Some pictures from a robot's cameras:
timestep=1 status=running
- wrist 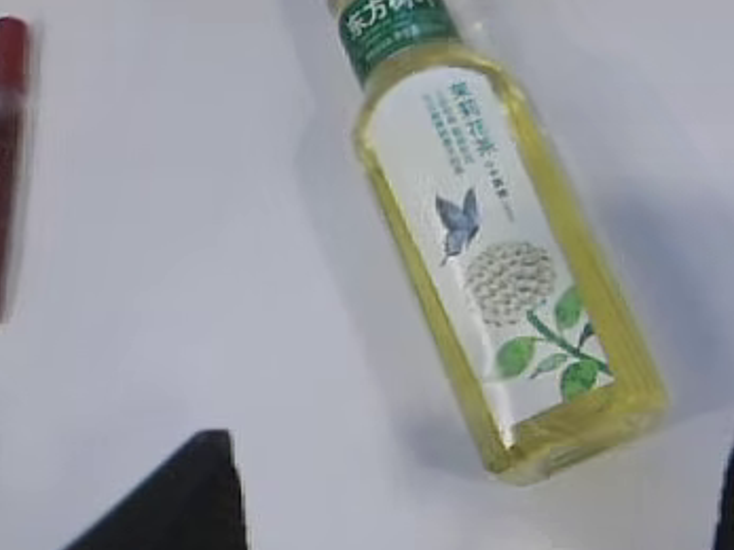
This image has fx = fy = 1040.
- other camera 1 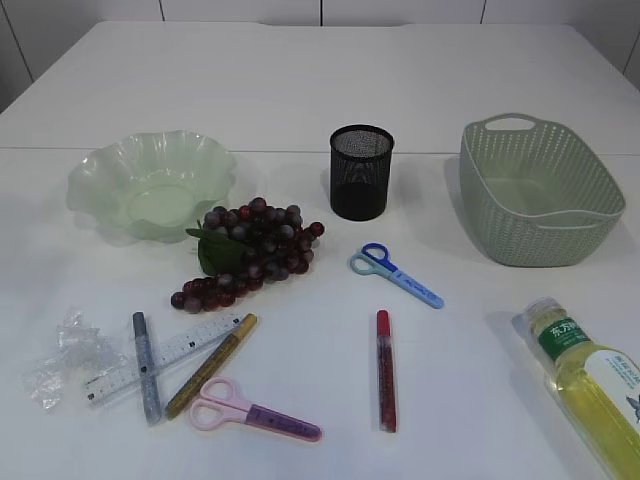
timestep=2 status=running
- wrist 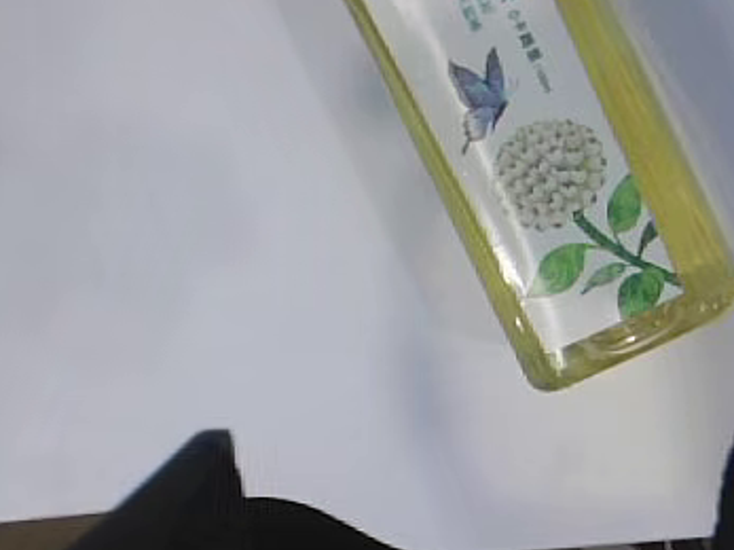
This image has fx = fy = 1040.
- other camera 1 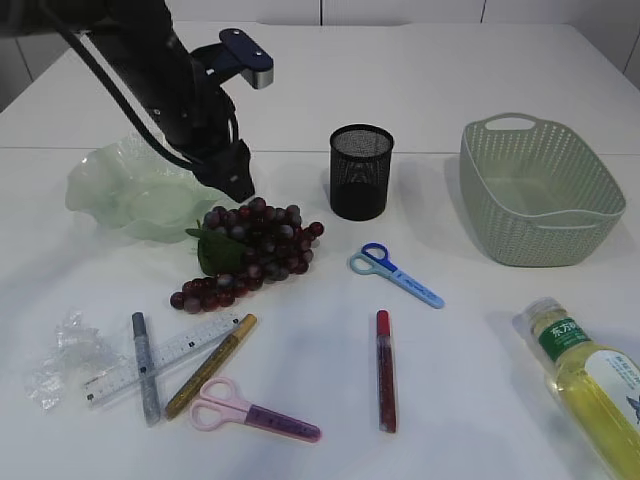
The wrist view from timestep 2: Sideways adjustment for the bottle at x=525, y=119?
right: 1.4 cm
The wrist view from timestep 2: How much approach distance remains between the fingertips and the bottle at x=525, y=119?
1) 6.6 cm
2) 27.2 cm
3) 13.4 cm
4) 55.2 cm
3) 13.4 cm
